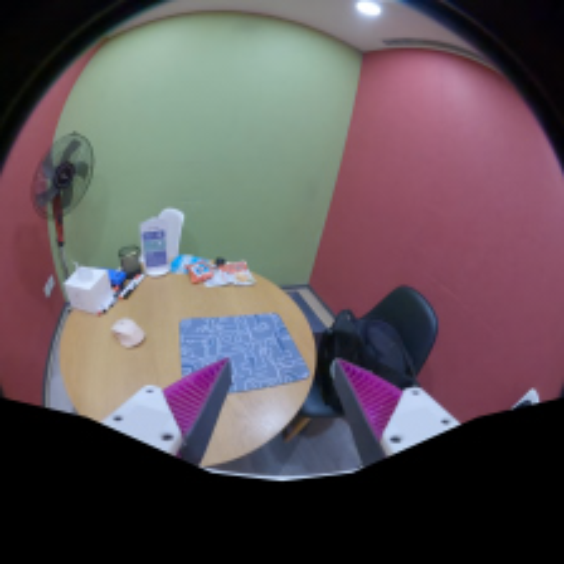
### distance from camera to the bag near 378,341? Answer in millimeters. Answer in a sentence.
The bag near 378,341 lies at roughly 775 mm from the camera.

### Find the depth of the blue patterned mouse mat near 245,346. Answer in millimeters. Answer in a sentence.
The estimated depth of the blue patterned mouse mat near 245,346 from the camera is 546 mm.

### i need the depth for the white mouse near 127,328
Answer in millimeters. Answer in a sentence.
From where the picture was taken, the white mouse near 127,328 is about 441 mm away.

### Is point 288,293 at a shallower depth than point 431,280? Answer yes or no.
no

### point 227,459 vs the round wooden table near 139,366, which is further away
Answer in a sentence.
Of point 227,459 and the round wooden table near 139,366, the more remote from the camera is the round wooden table near 139,366.

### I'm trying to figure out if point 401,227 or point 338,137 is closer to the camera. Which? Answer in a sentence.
Looking at point 401,227 and point 338,137, the camera sits closer to point 401,227.

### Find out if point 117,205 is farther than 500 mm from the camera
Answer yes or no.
yes

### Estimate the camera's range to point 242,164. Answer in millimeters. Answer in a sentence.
The camera depth at point 242,164 is 1369 mm.

